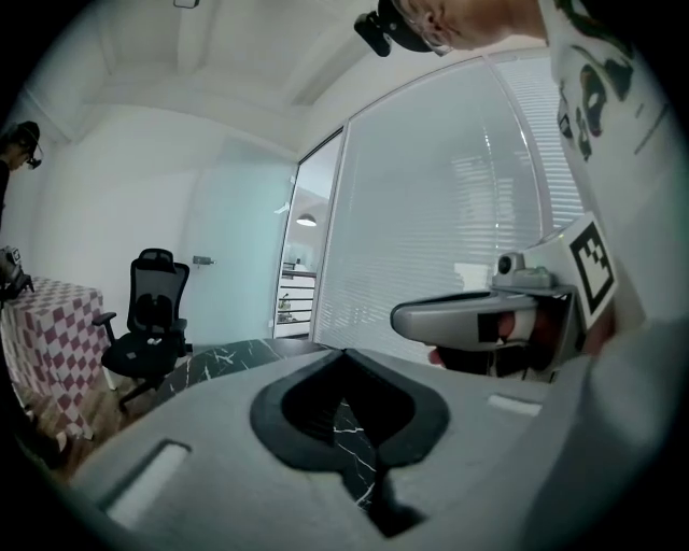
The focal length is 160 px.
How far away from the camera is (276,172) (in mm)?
1739

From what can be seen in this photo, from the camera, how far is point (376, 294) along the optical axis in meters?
0.779

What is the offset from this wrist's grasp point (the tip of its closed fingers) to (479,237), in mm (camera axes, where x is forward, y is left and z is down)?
(354, -474, -174)

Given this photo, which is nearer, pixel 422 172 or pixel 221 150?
pixel 422 172

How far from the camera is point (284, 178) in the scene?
181.9 centimetres

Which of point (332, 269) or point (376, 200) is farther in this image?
point (332, 269)

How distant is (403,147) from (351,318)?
3.236 feet

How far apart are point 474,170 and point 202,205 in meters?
2.117

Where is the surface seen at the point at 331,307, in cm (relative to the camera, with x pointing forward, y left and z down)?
(101.9, 7.5, 23.0)

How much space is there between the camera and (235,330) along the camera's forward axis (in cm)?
158.6

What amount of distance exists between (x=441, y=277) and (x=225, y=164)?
2.183 metres

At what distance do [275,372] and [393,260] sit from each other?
71.8 centimetres

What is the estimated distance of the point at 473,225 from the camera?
482mm

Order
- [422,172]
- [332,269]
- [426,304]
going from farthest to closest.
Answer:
[332,269]
[422,172]
[426,304]

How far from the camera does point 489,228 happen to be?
17.25 inches

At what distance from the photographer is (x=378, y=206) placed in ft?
2.716

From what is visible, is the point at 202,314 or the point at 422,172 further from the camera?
the point at 202,314

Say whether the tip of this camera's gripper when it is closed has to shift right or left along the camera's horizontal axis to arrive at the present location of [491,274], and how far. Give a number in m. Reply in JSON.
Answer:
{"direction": "right", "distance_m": 0.485}

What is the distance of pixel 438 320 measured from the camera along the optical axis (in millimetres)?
85

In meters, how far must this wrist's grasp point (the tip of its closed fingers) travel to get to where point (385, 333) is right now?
0.670

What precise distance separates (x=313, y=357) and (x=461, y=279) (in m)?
0.603

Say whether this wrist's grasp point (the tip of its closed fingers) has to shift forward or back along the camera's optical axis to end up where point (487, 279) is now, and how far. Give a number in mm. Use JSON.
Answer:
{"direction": "forward", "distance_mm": 325}

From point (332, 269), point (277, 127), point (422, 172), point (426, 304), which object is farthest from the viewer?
point (277, 127)

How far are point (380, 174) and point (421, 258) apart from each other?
21.63 inches

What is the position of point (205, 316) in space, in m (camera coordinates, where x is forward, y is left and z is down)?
(1.367, 1.444, 0.480)

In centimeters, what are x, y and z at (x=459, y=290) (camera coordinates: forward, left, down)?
(50.5, -41.6, 6.7)

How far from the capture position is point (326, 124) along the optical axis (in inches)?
56.06
